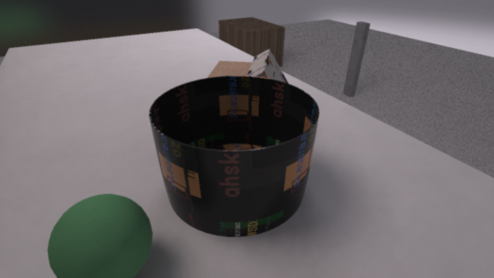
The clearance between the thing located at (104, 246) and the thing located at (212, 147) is 3.0 centimeters.
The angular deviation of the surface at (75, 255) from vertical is 40°.
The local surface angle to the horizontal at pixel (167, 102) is 90°.
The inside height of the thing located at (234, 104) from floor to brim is 9.0 centimeters.
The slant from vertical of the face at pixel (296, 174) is 1°.
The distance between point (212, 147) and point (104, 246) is 20.0 centimeters.
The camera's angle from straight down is 58°.
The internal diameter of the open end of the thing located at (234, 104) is 14.8 centimeters.
